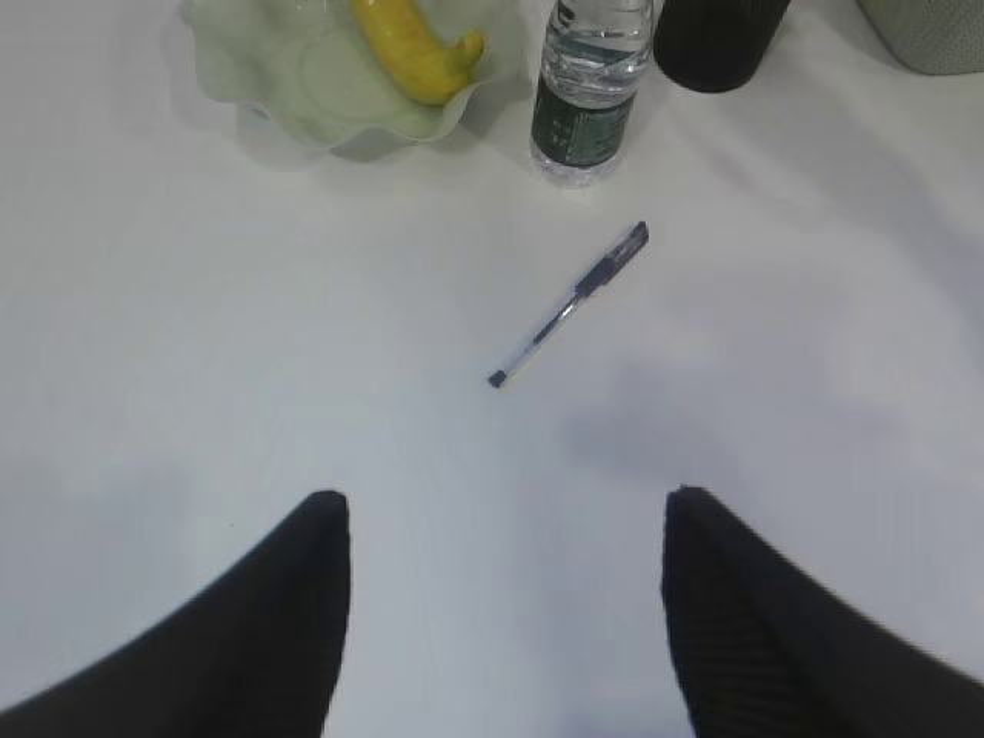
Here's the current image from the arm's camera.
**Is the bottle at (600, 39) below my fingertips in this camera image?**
No.

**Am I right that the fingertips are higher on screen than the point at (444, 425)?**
No.

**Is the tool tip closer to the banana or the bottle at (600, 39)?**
Weighing the banana against the bottle at (600, 39), the one closer to the hand is the bottle.

